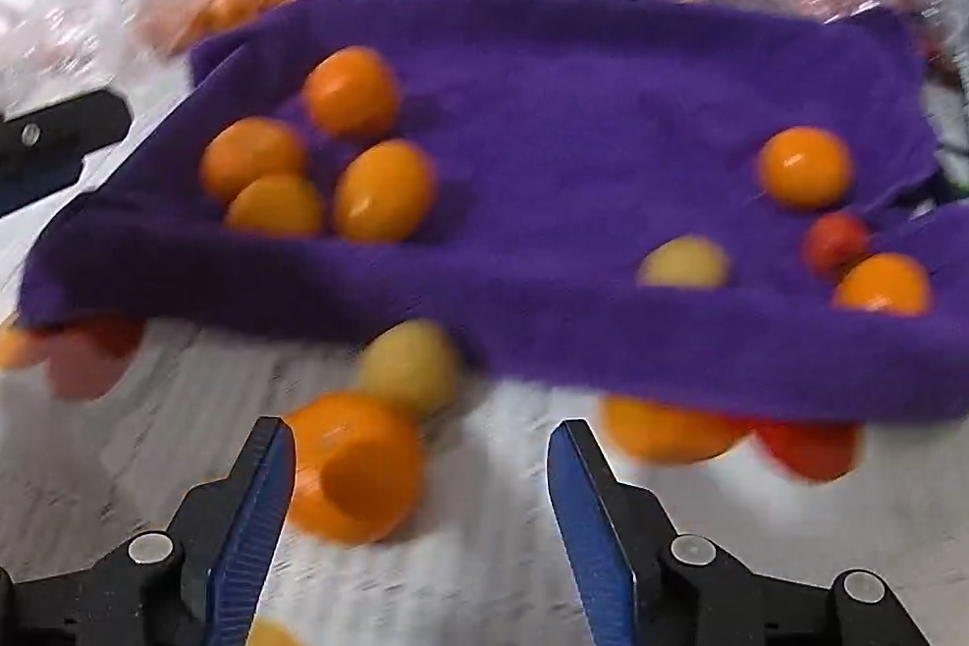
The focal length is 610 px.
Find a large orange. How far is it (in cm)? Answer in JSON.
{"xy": [351, 90], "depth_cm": 24.2}
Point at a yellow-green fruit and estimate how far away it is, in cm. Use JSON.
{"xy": [406, 370], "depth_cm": 15.9}
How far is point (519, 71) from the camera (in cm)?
29.3
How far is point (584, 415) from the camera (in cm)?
16.5
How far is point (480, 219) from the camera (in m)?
0.220
